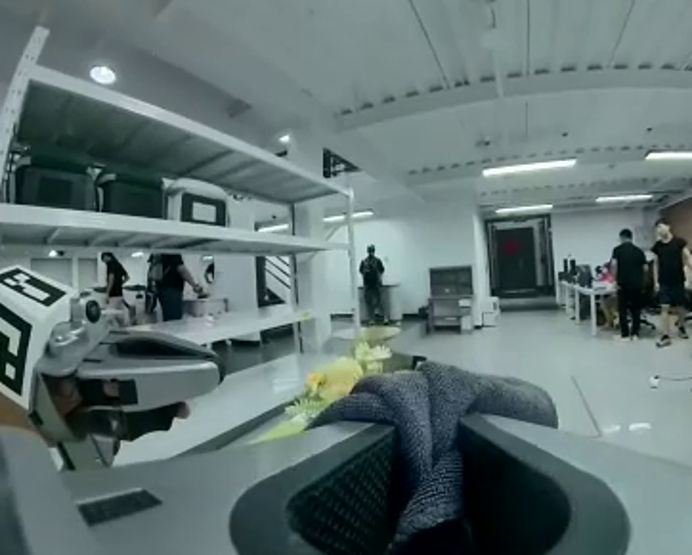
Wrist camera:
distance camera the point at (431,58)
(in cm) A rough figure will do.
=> 191
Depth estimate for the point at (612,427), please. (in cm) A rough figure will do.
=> 135
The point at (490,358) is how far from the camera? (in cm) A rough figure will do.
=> 338
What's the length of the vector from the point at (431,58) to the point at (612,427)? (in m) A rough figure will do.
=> 3.21
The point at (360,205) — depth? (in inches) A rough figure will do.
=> 220
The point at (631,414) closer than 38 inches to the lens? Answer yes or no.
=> no
